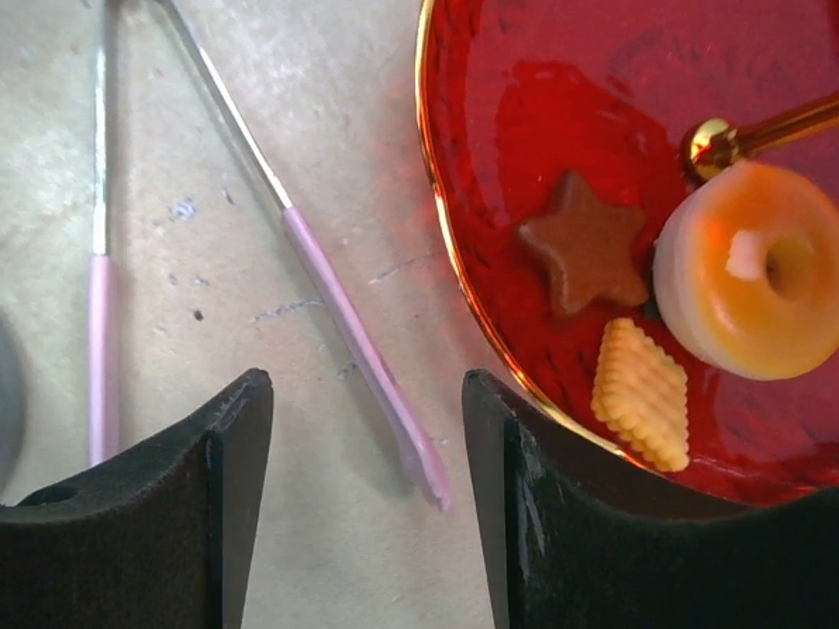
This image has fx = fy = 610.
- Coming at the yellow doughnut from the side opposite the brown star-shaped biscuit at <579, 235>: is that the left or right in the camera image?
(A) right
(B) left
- (A)
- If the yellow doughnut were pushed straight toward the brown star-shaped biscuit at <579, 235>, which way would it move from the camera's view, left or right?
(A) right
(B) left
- (B)
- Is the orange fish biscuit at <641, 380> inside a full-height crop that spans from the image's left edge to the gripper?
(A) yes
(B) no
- (B)
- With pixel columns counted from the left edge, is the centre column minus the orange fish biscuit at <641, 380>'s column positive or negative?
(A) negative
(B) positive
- (A)
